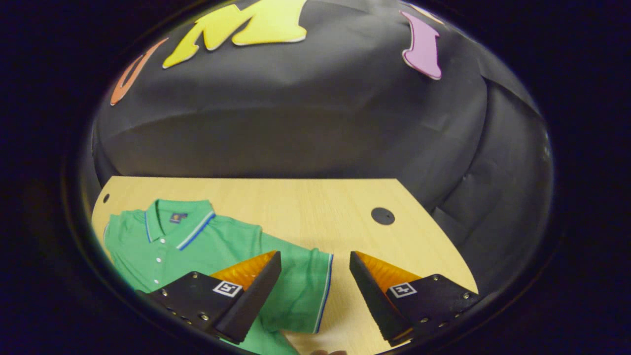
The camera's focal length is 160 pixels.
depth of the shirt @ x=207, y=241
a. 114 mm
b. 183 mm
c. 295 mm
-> b. 183 mm
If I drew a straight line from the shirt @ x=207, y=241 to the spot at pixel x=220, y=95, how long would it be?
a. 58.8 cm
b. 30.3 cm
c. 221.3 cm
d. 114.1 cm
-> b. 30.3 cm
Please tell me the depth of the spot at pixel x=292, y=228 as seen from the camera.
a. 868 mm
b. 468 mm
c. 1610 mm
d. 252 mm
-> d. 252 mm
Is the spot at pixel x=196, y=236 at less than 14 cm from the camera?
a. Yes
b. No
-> b. No
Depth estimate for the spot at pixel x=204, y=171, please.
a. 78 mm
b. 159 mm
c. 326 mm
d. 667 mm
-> c. 326 mm
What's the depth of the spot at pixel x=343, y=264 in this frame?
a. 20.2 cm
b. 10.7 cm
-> a. 20.2 cm
